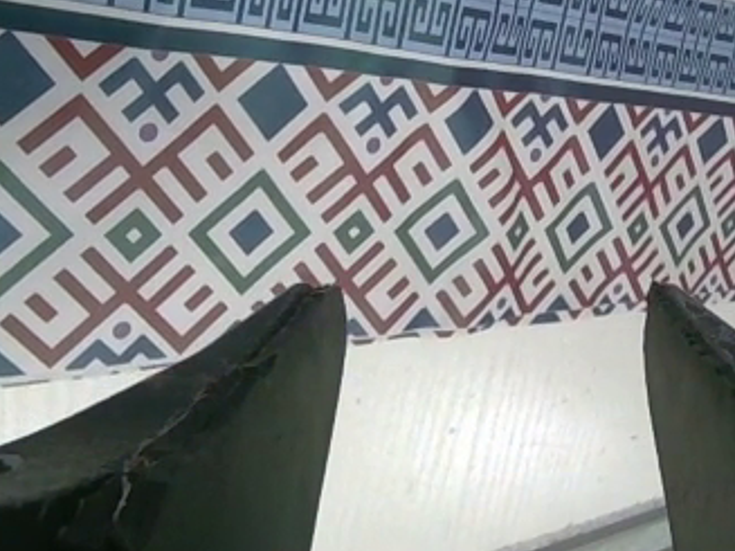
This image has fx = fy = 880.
**Question:** Estimate how far from the lens pixel (192, 531) is. Tell me briefly.
**Answer:** Pixel (192, 531) has a depth from the camera of 8.5 centimeters.

**Question:** Estimate how far from the lens pixel (97, 275) is. Tell me briefly.
**Answer:** Pixel (97, 275) has a depth from the camera of 22.2 centimeters.

**Question:** Estimate how far from the lens pixel (30, 414) is. Tell me briefly.
**Answer:** Pixel (30, 414) has a depth from the camera of 23.0 centimeters.

**Question:** Estimate how far from the lens pixel (162, 39) is. Tell me briefly.
**Answer:** Pixel (162, 39) has a depth from the camera of 20.4 centimeters.

**Question:** Estimate how far from the lens pixel (185, 432) is. Tell me briefly.
**Answer:** Pixel (185, 432) has a depth from the camera of 8.8 centimeters.

**Question:** Estimate how far from the lens pixel (351, 172) is. Tell me briefly.
**Answer:** Pixel (351, 172) has a depth from the camera of 24.5 centimeters.

**Question:** Depth estimate for pixel (34, 498), please. Tell me briefly.
**Answer:** In camera coordinates, pixel (34, 498) has a depth of 6.1 centimeters.

